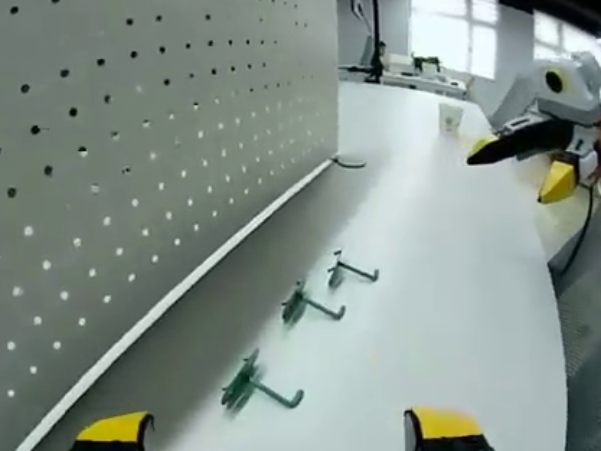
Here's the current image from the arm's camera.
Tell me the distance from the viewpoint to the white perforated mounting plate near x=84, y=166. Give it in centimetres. 15 centimetres.
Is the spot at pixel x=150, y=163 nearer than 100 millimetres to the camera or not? No.
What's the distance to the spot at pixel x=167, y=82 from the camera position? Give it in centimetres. 19 centimetres.
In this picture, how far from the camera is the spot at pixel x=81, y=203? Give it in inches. 6 inches.
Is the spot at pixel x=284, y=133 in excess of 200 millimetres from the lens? Yes.
